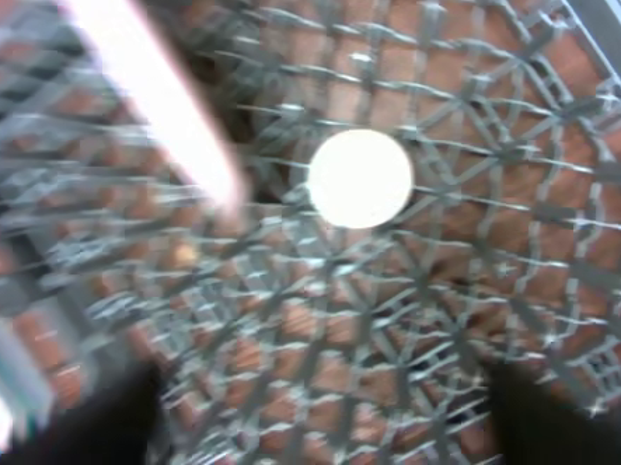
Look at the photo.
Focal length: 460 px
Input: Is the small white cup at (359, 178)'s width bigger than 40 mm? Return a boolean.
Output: True
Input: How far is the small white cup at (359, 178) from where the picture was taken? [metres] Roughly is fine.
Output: The small white cup at (359, 178) sits about 0.26 m away.
